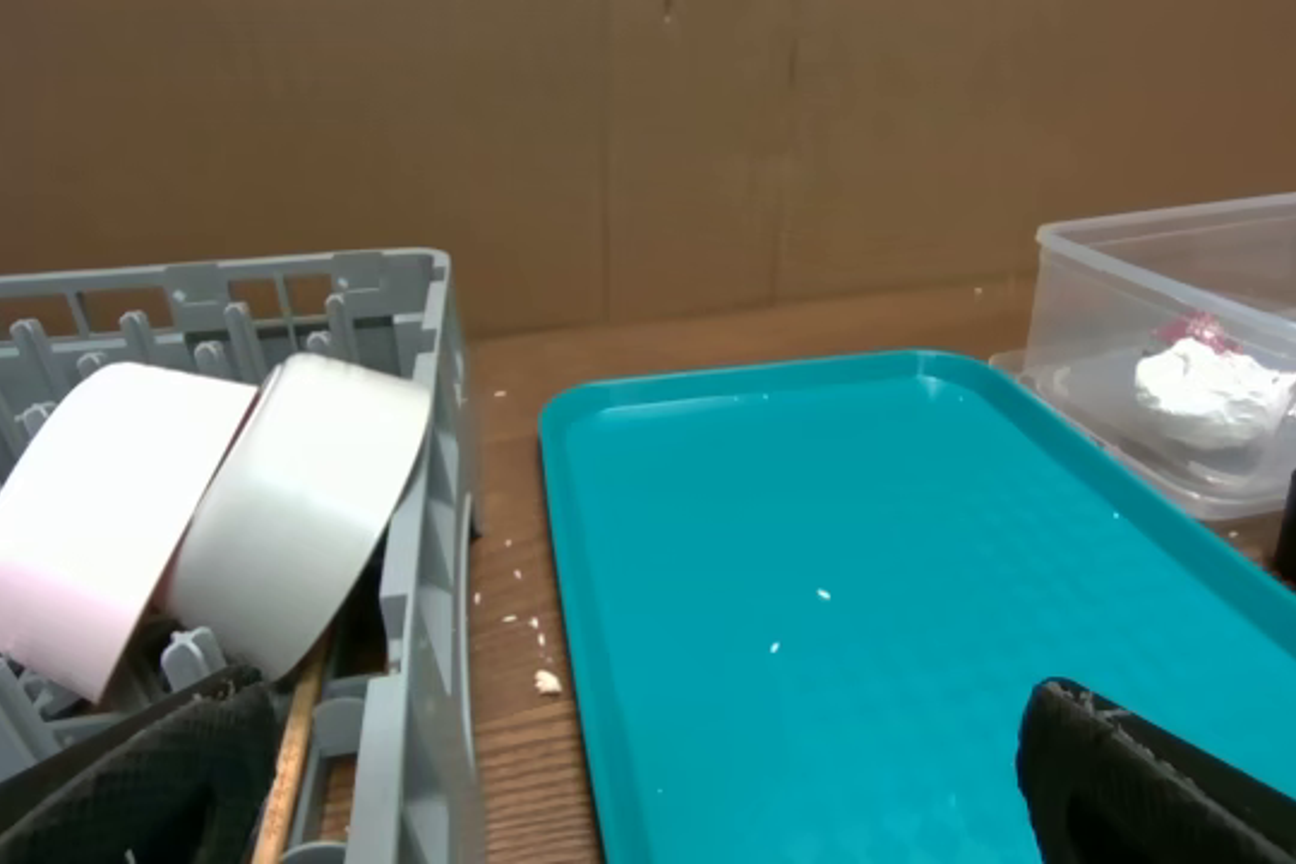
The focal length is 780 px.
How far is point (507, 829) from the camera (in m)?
0.259
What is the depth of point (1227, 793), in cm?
6.6
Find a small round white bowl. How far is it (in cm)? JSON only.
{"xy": [87, 541], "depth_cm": 22.5}
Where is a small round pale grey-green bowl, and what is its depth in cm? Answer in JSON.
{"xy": [310, 534], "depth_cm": 23.4}
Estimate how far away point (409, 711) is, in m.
0.183
